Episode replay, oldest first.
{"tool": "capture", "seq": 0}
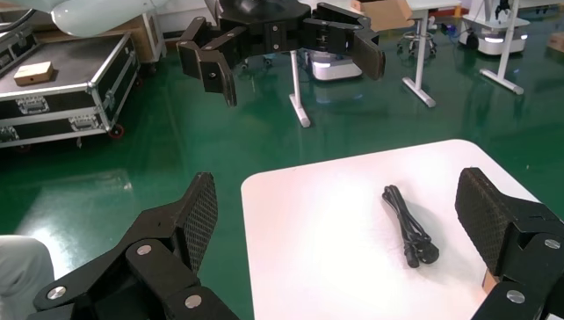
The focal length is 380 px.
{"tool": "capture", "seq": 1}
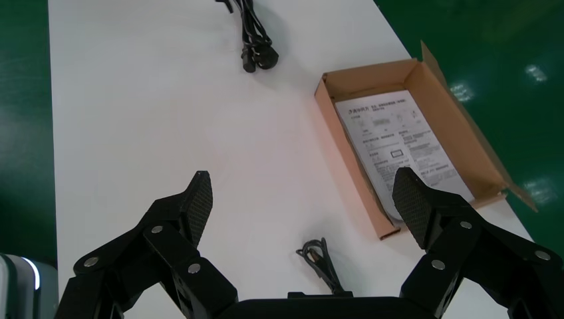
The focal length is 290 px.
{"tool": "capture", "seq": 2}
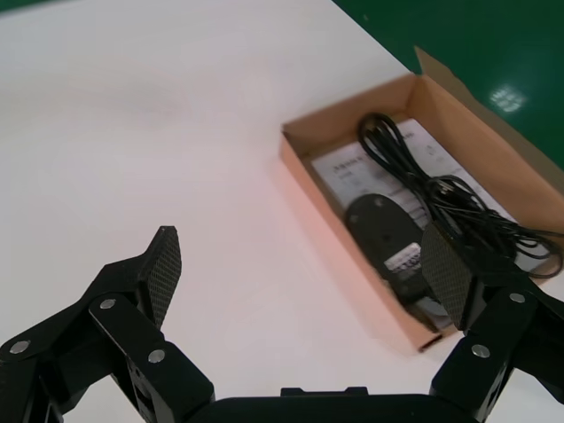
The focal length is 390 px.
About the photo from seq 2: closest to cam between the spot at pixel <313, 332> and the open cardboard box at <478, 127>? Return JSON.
{"estimate": "spot at pixel <313, 332>"}
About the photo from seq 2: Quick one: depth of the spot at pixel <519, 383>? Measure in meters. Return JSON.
{"estimate_m": 0.32}
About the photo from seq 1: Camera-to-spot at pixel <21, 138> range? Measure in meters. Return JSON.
{"estimate_m": 1.13}
